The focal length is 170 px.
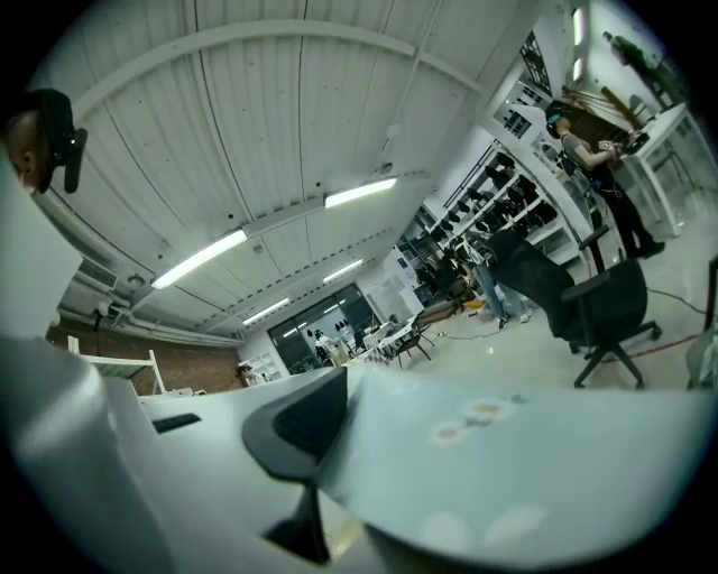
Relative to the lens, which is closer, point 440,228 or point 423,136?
point 423,136

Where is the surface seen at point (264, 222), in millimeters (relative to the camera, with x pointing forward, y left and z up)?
(1921, 1197, 792)

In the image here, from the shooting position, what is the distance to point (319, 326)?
15.350 ft

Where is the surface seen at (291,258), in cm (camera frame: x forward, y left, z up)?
(319.6, 132.9, 51.9)

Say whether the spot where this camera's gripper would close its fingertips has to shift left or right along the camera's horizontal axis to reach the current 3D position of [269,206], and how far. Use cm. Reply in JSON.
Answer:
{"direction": "left", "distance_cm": 111.7}

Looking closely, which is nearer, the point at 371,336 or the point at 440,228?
the point at 440,228

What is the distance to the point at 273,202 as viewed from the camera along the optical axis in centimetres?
186.6

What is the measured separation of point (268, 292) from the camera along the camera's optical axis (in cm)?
356.5

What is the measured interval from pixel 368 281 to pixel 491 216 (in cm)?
380.9

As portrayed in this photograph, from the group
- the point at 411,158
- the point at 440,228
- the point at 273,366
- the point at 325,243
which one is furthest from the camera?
the point at 273,366

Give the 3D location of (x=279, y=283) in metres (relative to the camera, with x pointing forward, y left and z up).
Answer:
(3.681, 1.801, 0.033)

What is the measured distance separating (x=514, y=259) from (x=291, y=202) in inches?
95.56

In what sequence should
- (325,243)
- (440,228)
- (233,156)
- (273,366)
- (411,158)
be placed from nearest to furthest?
(233,156), (411,158), (440,228), (325,243), (273,366)

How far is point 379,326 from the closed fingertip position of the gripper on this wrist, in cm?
417.9

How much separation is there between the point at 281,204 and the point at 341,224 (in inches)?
56.08

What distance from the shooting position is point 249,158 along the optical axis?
1.24 metres

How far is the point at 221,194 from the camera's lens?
1.35 meters

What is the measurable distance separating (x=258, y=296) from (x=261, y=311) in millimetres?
351

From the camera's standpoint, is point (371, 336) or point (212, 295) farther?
point (371, 336)

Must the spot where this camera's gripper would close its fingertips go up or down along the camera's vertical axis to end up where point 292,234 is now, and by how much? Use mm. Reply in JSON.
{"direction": "up", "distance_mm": 880}

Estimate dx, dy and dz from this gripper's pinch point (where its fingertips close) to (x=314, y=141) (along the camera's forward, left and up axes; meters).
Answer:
(1.362, 0.460, 1.593)

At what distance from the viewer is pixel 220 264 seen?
6.965 feet

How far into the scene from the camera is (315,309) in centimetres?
482.2

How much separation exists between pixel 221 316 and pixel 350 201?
3.65 metres

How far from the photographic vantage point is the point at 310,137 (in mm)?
1392

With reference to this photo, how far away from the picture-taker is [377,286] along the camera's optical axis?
209.77 inches

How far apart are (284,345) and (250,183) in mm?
4065
